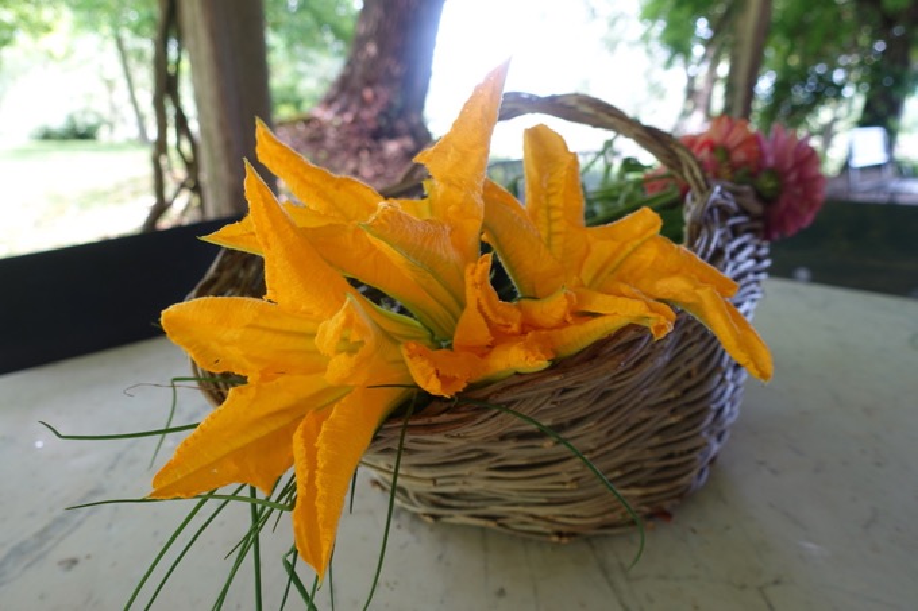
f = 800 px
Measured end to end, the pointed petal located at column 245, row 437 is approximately 3.5 inches.
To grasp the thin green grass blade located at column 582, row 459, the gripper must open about 0.1 inches.
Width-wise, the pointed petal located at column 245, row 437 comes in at 1.6 inches.
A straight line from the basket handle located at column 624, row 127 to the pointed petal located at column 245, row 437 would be 12.2 inches long.
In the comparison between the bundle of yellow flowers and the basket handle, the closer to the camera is the bundle of yellow flowers.
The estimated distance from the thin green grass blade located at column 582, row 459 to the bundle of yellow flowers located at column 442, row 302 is 3.8 inches.
